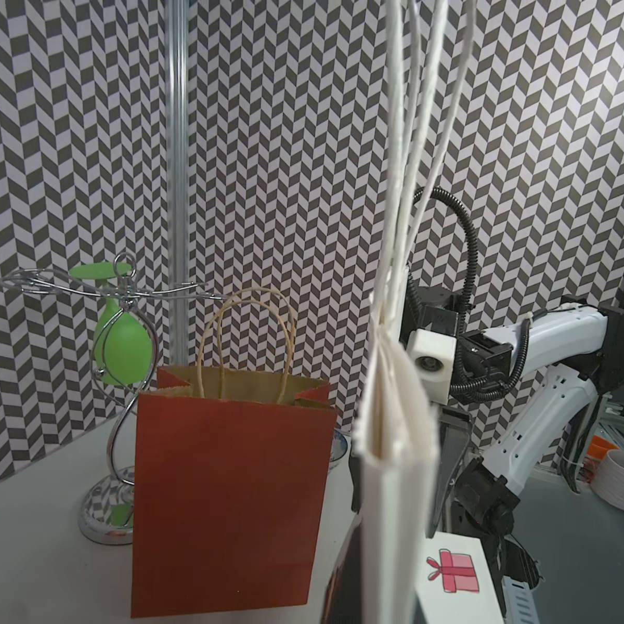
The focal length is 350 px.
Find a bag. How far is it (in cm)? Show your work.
Position in the image: (234, 453)
Opposite edges: (136, 450), (329, 456)
Size in the image = √((329 − 136)² + (456 − 450)²) = 193 px
True size ≈ 20.1 cm
Distance from the camera = focal length × true size ÷ size in the image = 350 × 20.1 ÷ 193 = 36.5 cm
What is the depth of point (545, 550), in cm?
60.0
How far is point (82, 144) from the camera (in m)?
0.562
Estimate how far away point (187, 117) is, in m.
0.750
